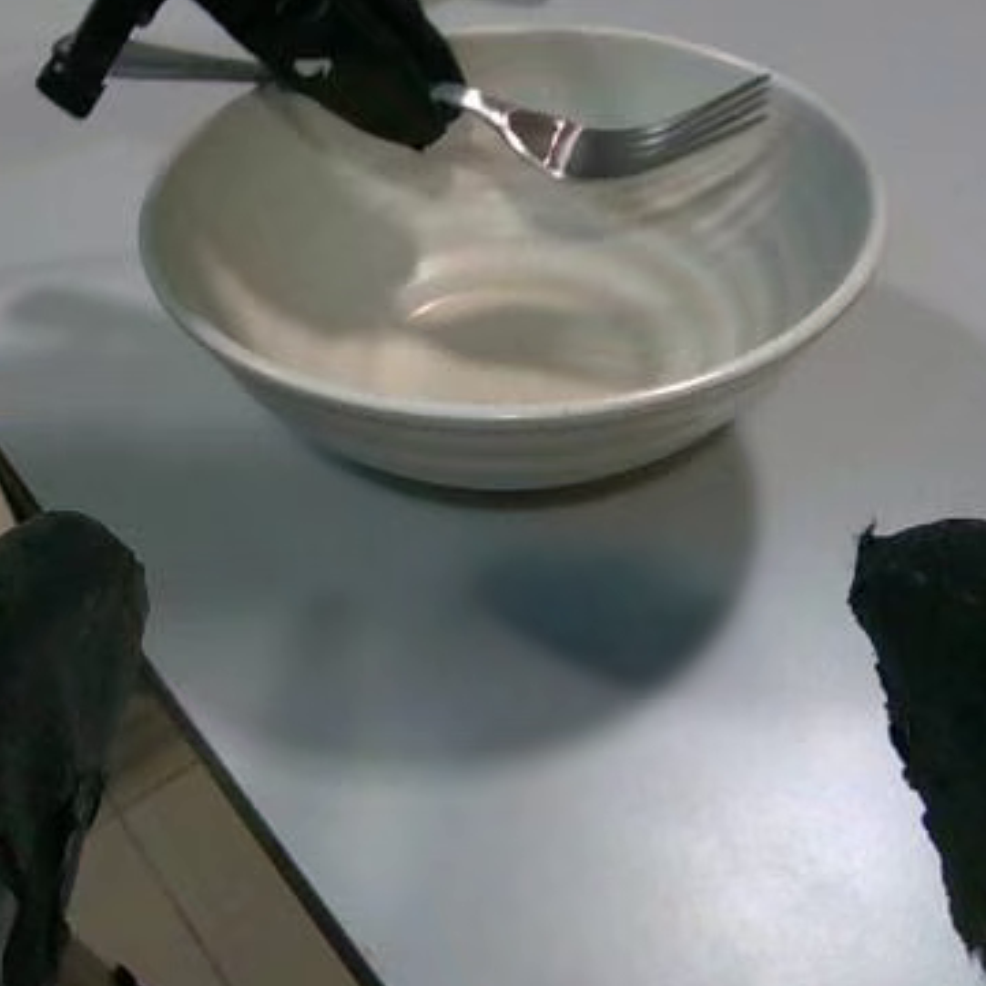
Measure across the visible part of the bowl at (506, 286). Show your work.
Actual span ~ 13.9 cm
Endpoints: (158, 294), (868, 279)
Apparent span = sqrt((868 - 158)**2 + (294 - 279)**2) = 710 px
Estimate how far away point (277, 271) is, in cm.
27.6
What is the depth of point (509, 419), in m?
0.199
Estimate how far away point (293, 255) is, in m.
0.280
